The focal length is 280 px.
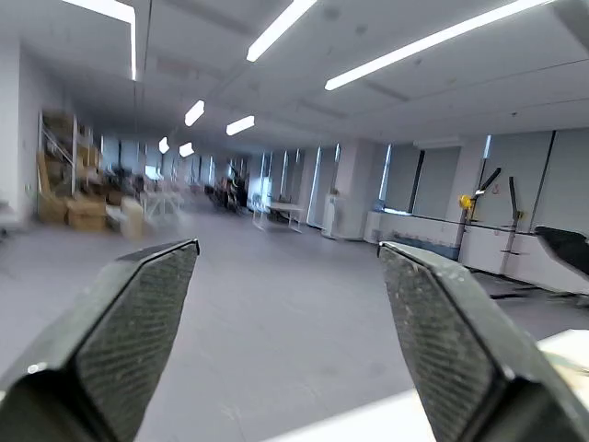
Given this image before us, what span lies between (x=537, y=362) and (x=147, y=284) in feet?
0.263

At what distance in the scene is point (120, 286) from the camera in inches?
2.46

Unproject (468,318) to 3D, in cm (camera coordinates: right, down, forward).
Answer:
(3.5, 1.7, 5.6)

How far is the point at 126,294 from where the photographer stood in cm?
6.3

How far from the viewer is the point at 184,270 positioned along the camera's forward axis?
0.302ft

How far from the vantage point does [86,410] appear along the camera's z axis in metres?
0.053

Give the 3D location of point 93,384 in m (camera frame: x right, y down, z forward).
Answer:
(-0.039, 0.029, 0.055)

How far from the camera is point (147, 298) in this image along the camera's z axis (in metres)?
0.070

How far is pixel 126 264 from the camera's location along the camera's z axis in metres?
0.068

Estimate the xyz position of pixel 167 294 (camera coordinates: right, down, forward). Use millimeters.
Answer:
(-36, 17, 79)

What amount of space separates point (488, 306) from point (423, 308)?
0.047 ft

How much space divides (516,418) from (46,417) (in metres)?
0.079

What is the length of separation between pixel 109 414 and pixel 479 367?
0.075 metres

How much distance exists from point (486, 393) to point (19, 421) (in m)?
0.076

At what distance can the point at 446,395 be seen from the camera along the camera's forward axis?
0.199 ft

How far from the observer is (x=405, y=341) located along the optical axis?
80mm

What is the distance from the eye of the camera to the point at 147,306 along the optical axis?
0.070 m

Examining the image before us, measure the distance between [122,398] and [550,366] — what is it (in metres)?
0.084
